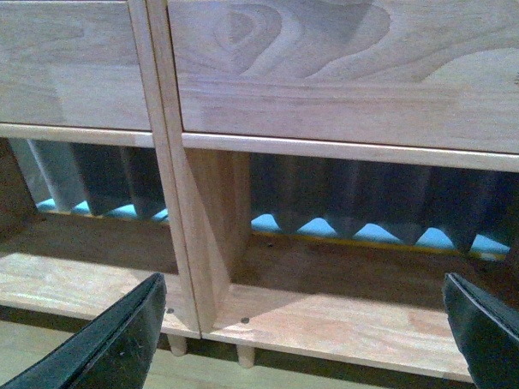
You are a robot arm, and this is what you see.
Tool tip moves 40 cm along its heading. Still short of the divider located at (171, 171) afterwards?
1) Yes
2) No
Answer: 2)
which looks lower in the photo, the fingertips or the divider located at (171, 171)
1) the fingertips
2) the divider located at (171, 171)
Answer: 1)
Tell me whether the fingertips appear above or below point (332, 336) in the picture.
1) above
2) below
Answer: 1)
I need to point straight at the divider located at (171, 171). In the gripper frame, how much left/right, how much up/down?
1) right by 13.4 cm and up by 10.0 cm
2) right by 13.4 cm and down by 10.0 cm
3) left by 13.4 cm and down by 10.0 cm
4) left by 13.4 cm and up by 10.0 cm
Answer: 3)
